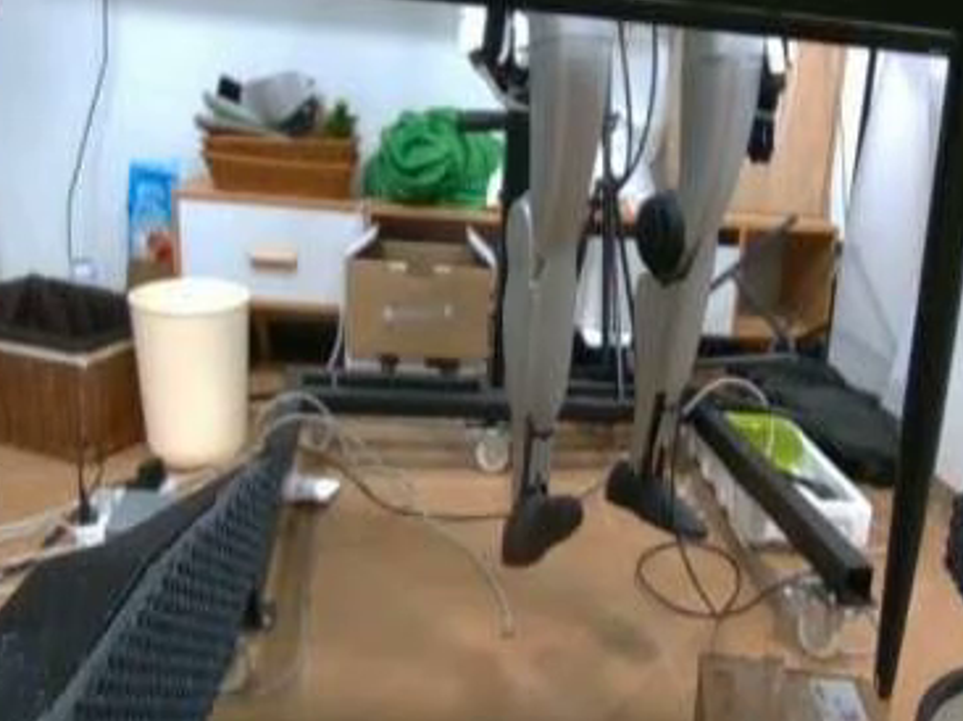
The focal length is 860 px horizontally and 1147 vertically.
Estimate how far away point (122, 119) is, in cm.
237.2
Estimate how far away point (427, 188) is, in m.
2.24
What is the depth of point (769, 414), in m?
2.16
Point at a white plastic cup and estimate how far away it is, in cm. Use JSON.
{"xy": [190, 319], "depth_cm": 176.8}
